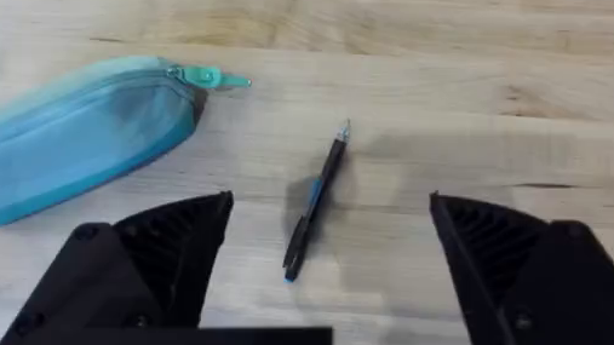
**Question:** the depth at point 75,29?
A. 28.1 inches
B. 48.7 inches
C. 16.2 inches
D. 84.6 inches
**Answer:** C

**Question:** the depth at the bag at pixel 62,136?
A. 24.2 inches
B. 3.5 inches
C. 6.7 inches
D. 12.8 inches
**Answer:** D

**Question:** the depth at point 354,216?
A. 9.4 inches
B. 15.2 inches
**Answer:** B

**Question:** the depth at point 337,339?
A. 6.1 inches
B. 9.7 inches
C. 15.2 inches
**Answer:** C

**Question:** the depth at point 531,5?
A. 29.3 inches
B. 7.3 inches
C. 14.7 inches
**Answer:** C

